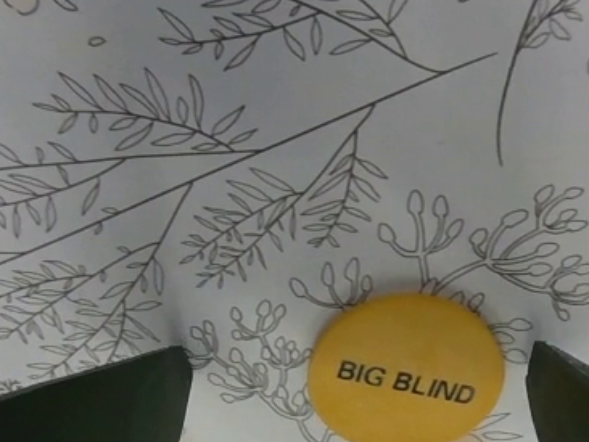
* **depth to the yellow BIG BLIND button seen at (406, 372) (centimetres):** 14.7
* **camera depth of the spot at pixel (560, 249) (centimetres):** 13.4
